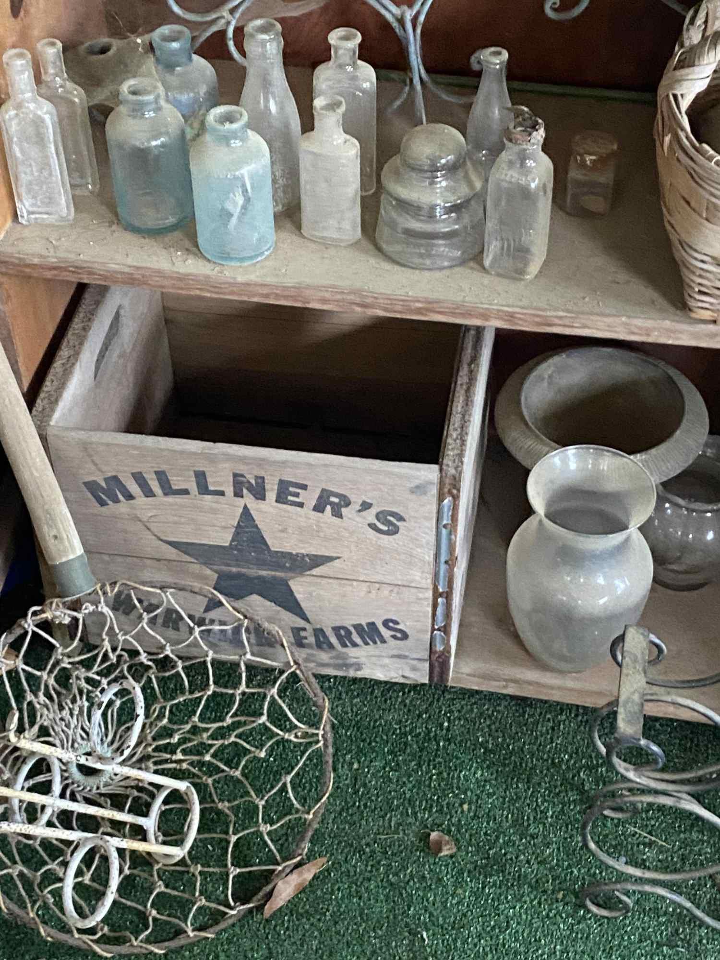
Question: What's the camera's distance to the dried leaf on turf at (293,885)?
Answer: That's 154.4 cm.

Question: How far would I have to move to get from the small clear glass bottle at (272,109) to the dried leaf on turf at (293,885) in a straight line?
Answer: Best guess: 66.6 cm.

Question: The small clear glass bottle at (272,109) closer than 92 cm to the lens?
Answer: Nope

